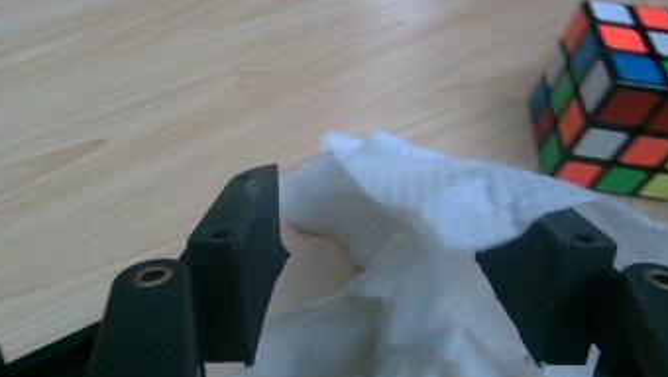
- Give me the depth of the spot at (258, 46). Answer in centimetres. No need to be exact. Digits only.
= 23
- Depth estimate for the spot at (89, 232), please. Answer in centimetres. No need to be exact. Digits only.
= 16
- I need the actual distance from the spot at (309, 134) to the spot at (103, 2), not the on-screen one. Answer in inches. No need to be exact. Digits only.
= 6
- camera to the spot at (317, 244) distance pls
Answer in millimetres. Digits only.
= 162
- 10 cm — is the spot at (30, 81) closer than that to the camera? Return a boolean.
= False
